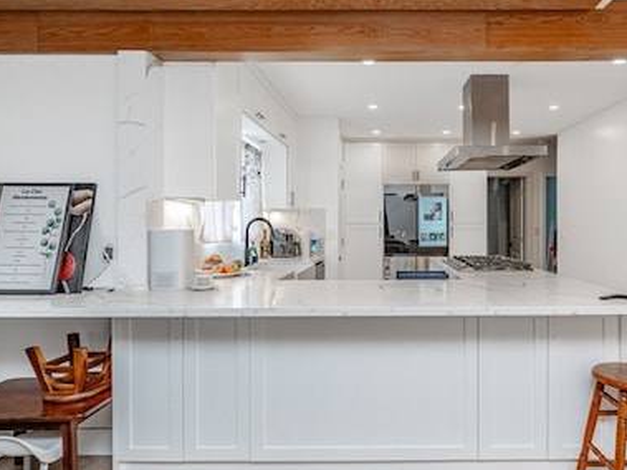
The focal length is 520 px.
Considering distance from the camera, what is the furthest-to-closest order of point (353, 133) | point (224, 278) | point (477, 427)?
point (353, 133) → point (224, 278) → point (477, 427)

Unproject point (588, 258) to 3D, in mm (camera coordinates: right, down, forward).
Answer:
(3051, 269, 5350)

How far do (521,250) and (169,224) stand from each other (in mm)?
5989

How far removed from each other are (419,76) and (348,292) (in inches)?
83.1

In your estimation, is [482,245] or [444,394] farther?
[482,245]

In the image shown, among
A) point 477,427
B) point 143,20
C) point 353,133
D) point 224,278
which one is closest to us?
point 477,427

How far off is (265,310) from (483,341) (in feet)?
3.45

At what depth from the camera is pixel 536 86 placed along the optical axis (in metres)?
4.11

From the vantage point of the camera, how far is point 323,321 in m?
2.50

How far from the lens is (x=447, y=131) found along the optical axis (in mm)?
6111

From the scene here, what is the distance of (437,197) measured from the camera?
6.61 m

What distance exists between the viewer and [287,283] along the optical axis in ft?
10.0

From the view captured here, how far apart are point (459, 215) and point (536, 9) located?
4240 millimetres

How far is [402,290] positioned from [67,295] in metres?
1.68

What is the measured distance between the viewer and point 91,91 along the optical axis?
299 cm

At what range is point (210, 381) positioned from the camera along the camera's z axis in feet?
8.47

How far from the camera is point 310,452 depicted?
99.1 inches

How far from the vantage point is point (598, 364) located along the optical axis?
7.37ft

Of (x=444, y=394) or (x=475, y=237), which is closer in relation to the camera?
(x=444, y=394)

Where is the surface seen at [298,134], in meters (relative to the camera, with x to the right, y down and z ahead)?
(-0.14, -1.09, 5.70)

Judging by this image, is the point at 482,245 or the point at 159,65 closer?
the point at 159,65

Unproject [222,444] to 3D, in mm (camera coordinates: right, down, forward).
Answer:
(-422, 1008, 2579)

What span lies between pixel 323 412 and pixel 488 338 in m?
0.88
